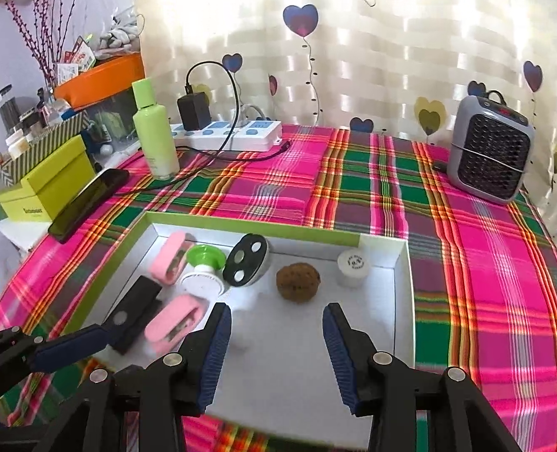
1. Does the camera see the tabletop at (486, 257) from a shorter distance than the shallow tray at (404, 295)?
no
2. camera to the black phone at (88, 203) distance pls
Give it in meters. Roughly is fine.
0.31m
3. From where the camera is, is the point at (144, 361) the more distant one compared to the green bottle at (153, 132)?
no
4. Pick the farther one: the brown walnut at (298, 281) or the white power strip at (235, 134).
the white power strip
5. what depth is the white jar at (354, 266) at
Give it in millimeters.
184mm
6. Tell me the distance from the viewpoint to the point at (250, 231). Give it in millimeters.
212mm
